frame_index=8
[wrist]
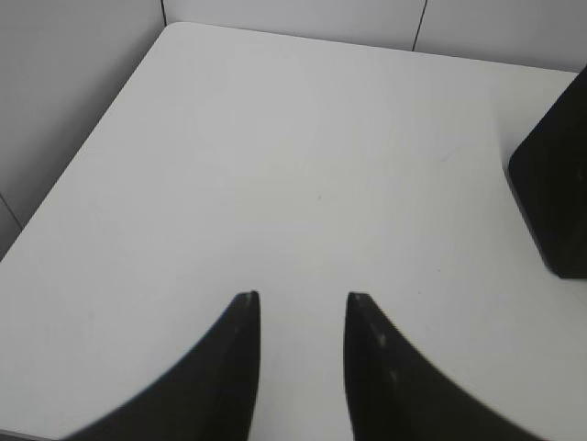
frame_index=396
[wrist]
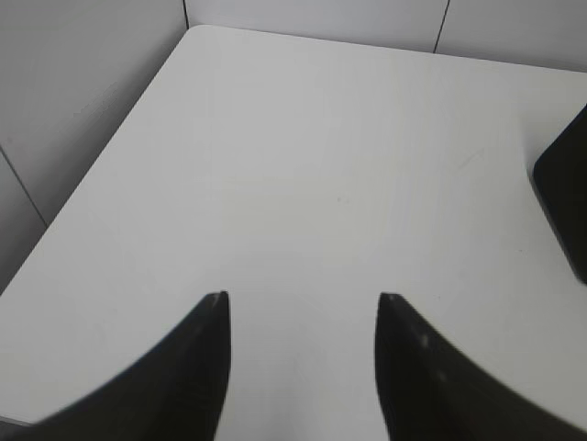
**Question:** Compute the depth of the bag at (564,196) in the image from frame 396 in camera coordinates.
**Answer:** Close to 42 cm.

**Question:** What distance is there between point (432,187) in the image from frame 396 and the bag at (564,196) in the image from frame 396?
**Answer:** 12 cm or so.

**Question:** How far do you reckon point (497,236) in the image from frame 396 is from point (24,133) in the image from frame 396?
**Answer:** Straight line: 45 cm.

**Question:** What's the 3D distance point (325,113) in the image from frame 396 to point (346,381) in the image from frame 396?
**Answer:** Around 32 cm.

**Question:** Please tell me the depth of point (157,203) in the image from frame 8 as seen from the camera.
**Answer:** Looks like 43 cm.

